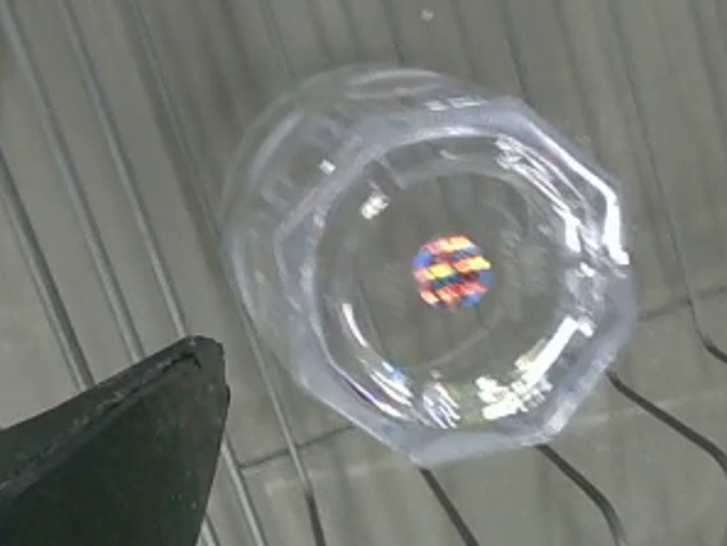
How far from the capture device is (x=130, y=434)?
119mm

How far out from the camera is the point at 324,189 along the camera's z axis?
6.47 inches

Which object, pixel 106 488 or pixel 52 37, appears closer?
pixel 106 488

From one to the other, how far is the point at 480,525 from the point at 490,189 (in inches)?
6.28

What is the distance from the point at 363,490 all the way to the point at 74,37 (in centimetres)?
15.0

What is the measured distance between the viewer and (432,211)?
16.5 centimetres

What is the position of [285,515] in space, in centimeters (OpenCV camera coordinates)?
(-2.2, 7.1, 28.7)

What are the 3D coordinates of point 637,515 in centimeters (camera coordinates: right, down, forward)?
(8.8, 7.8, 30.2)

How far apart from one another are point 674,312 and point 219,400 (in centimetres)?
18.3

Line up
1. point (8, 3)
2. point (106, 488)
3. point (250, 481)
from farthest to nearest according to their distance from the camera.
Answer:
point (250, 481) → point (8, 3) → point (106, 488)

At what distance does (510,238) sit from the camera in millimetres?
169

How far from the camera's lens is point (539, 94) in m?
0.275

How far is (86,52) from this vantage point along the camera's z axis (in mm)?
259

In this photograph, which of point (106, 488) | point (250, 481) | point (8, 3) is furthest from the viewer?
point (250, 481)

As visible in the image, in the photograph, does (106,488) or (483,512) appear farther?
(483,512)

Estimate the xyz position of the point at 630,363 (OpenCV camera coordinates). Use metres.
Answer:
(0.084, 0.028, 0.292)

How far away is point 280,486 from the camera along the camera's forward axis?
0.938 feet

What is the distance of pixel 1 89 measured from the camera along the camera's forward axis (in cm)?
25.9

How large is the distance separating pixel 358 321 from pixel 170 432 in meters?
0.044

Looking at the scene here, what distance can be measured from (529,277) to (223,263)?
122 millimetres

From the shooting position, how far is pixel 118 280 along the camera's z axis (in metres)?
0.270

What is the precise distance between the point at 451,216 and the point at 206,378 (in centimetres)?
4.9

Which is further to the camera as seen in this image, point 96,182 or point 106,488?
point 96,182
